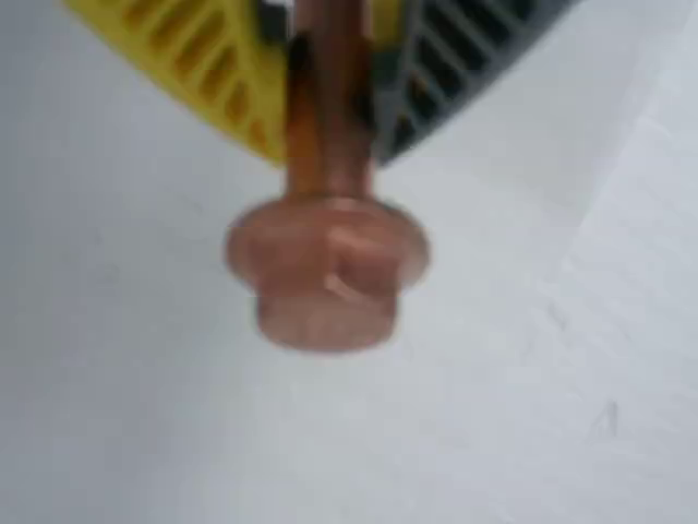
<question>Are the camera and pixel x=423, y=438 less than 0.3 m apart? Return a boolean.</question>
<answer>True</answer>
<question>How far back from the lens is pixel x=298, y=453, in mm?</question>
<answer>208</answer>
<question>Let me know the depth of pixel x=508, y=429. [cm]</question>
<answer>21.2</answer>
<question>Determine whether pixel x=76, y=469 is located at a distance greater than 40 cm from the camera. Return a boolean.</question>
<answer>False</answer>
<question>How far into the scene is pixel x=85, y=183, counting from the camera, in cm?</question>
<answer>21.6</answer>
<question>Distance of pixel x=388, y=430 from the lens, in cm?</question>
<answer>21.0</answer>
